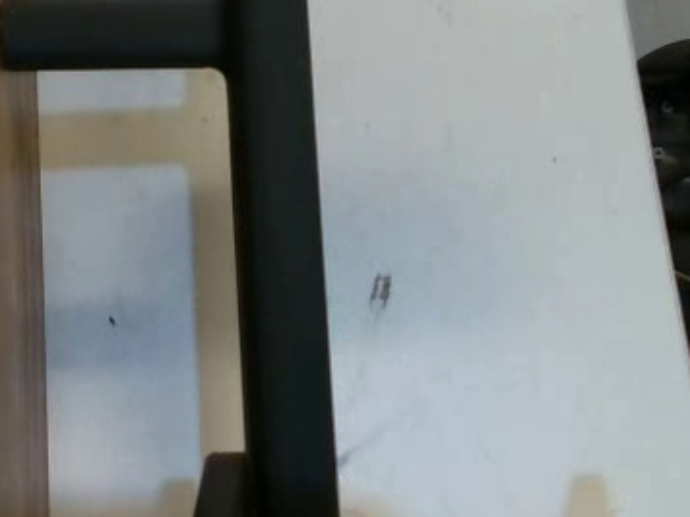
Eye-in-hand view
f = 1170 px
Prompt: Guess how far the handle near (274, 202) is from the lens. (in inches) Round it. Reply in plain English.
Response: 7 inches from the camera.

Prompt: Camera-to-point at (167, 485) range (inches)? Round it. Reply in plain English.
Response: 10 inches.

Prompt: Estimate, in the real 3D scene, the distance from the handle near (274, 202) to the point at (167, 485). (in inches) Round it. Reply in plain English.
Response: Roughly 4 inches.

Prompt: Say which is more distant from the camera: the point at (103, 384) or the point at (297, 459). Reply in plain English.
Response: It's the point at (103, 384).

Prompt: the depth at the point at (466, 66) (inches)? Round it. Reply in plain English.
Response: It's about 11 inches away.

